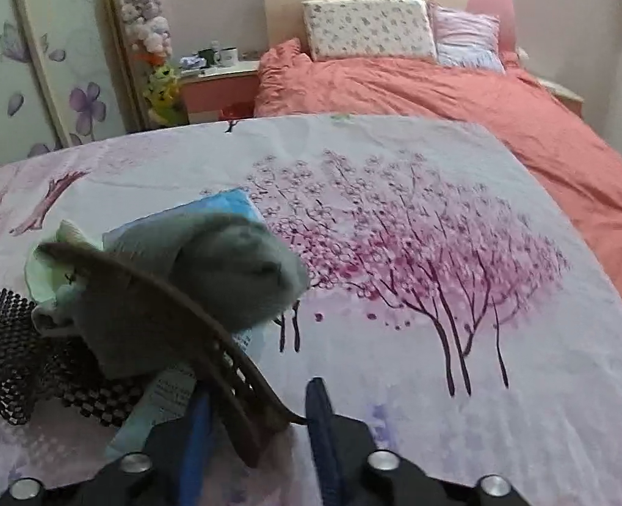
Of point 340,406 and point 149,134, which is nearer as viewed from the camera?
point 340,406

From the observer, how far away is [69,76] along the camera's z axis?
1337 mm

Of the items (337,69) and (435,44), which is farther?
(435,44)

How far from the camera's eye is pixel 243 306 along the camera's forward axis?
114 millimetres

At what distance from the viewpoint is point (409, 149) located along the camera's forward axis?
1.038 feet

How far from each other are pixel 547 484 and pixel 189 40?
2.346m

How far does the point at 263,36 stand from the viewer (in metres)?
1.907

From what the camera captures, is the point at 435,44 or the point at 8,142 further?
the point at 435,44

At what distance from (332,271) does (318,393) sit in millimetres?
95

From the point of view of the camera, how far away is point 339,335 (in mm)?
166

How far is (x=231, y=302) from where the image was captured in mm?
113

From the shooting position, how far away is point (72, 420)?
0.412ft

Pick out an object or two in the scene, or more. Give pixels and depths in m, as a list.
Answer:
- printed cotton tablecloth [445, 389]: 0.144 m

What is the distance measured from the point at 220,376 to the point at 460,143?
1.038 feet

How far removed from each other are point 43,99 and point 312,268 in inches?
63.88

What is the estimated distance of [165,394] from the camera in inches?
4.84

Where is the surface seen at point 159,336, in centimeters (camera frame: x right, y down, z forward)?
(-4.9, 2.7, 11.3)

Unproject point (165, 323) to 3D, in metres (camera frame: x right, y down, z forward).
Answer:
(-0.045, 0.022, 0.110)
